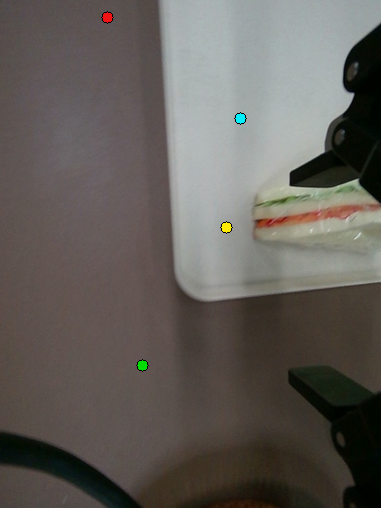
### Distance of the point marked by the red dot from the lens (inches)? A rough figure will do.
Around 10 inches

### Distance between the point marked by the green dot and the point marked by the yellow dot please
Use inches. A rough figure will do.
Around 6 inches

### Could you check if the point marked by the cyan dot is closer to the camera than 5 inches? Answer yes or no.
No

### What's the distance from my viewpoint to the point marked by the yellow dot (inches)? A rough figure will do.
Around 12 inches

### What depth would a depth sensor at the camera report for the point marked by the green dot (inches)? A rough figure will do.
Around 12 inches

